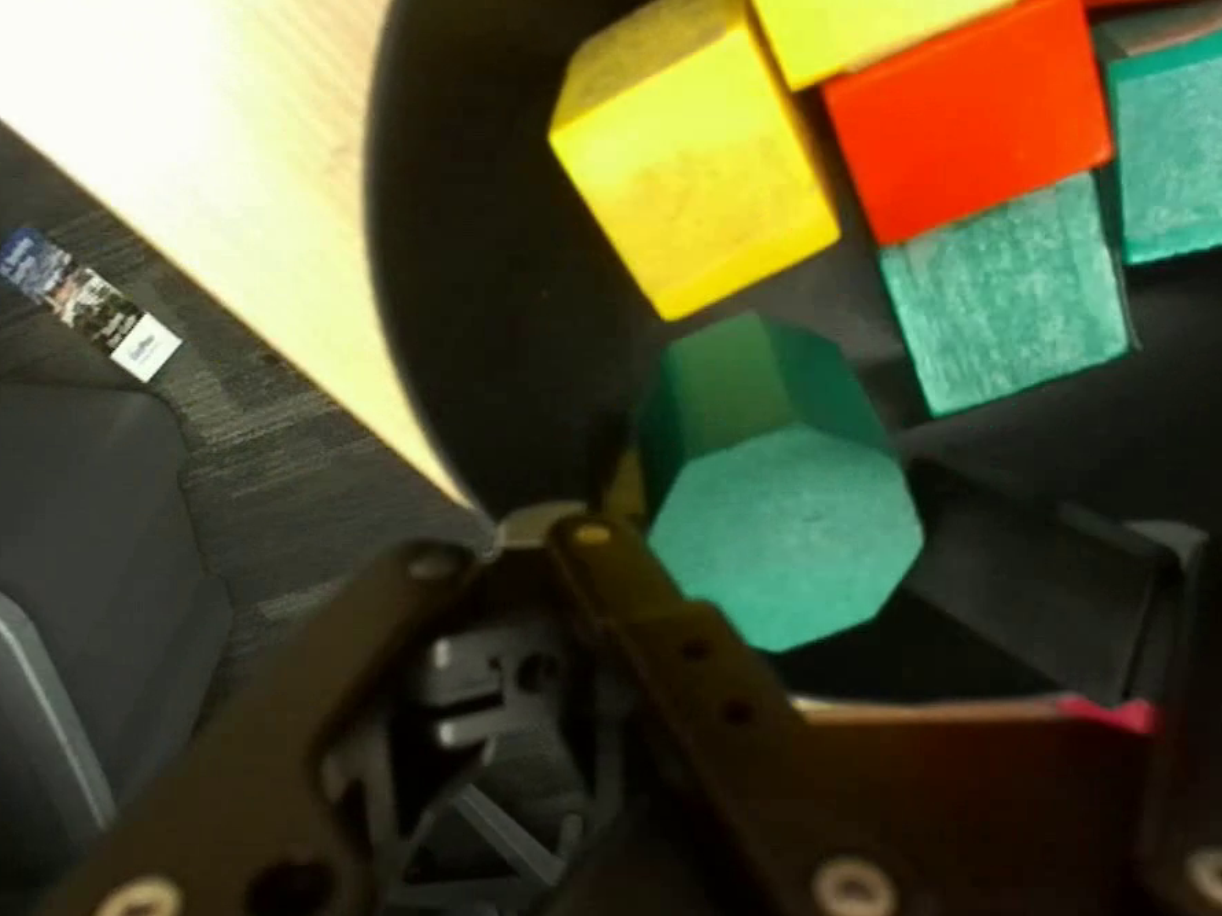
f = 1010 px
Query: Let's figure out how wide the yellow block located at (680, 143) is.
Result: approx. 33 millimeters
Query: If you measured straight from the yellow block located at (680, 143) to the green many-sided block located at (784, 537) with a ruler, what would you get?
Result: approx. 59 millimeters
Query: Quick one: depth of the yellow block located at (680, 143)?
Result: approx. 145 millimeters
